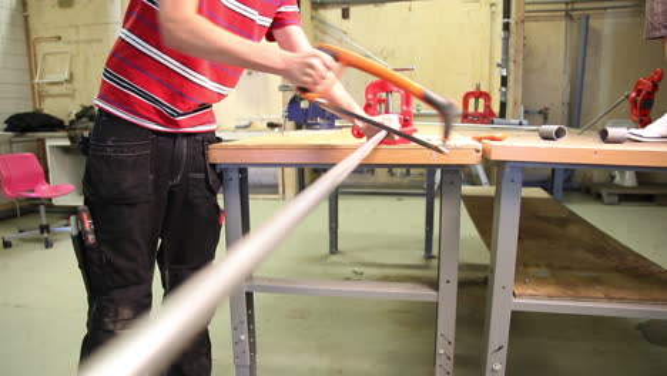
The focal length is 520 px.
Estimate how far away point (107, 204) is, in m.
1.410
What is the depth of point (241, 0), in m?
1.411
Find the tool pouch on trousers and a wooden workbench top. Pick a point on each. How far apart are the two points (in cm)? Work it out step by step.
Tool pouch on trousers: at (87, 252), depth ≈ 141.8 cm
Wooden workbench top: at (337, 151), depth ≈ 157.4 cm
Difference in the image plane ≈ 73.8 cm
Depth difference = 157.4 − 141.8 = 15.6 cm
Total distance = √(difference in the image plane² + depth difference²) = √(73.8² + 15.6²) = 75.4 cm
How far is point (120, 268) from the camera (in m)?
1.433
